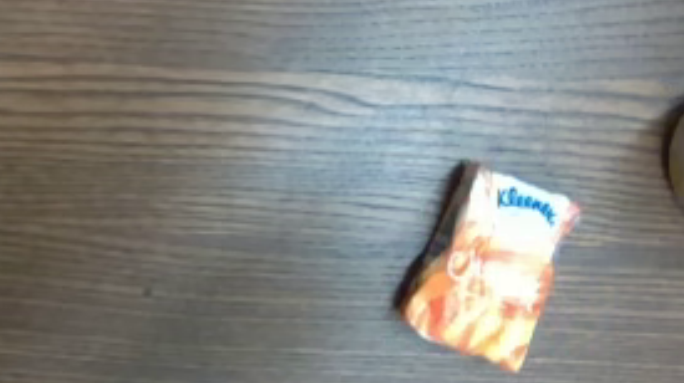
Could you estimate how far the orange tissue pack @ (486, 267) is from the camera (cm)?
approx. 32.4 centimeters
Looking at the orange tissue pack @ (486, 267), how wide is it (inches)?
approx. 2.0 inches
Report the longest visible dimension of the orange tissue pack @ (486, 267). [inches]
approx. 2.9 inches
